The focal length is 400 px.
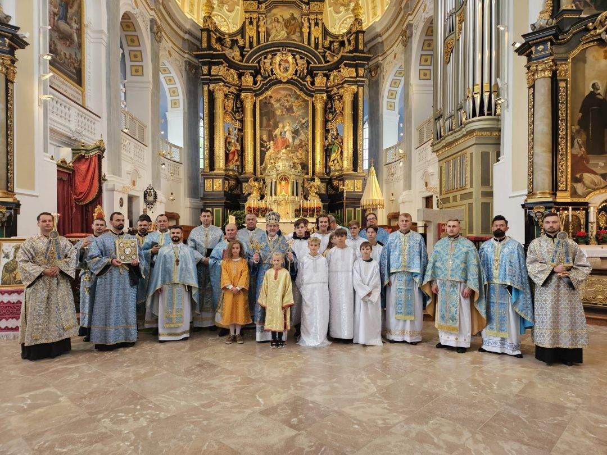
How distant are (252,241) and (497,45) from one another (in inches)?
313

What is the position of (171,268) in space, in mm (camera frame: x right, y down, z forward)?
(-1919, 593, 5762)

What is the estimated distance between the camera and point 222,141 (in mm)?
19688

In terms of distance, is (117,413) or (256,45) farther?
(256,45)

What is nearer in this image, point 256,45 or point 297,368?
point 297,368

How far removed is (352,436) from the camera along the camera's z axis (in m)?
3.00

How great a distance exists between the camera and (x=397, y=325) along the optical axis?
223 inches

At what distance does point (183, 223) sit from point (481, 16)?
48.8 ft

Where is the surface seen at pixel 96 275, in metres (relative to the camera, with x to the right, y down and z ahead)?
(-2.79, 0.65, 5.32)

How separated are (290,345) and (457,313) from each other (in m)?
2.27

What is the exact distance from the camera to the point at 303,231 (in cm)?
613

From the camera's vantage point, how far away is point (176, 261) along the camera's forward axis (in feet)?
19.0

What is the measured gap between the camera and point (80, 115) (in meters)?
10.5

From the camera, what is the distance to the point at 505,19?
30.2ft

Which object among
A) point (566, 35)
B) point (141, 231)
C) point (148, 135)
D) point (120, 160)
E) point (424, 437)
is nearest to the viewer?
point (424, 437)

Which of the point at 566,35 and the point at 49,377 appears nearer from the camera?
the point at 49,377

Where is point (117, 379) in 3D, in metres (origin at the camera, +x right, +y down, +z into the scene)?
(-1.95, 1.60, 4.15)

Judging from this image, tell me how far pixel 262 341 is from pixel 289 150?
16.1 metres

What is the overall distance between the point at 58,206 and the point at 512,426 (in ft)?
31.5

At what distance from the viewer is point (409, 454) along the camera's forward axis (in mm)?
2773

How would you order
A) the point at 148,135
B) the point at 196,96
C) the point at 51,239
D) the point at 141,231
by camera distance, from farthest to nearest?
the point at 196,96, the point at 148,135, the point at 141,231, the point at 51,239

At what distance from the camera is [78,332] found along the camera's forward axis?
18.9 feet

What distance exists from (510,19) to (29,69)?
1043cm
